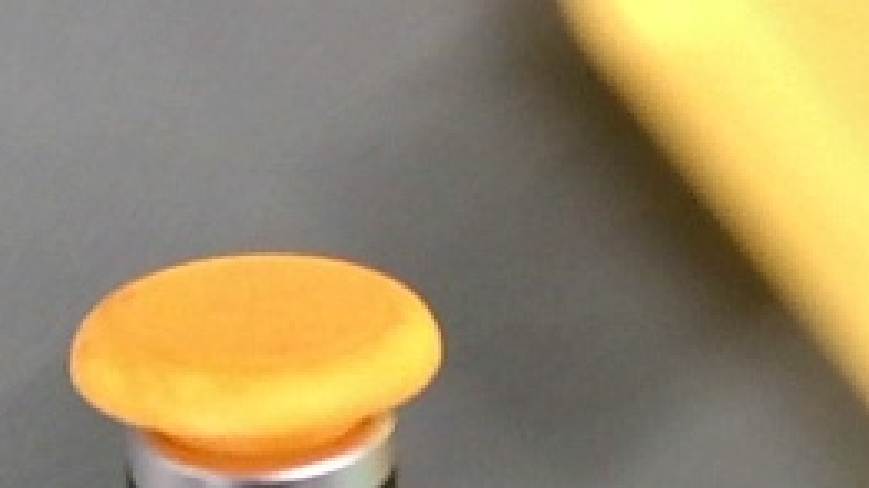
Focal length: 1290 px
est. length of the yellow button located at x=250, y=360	1.5 inches
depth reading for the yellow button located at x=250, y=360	5.1 inches
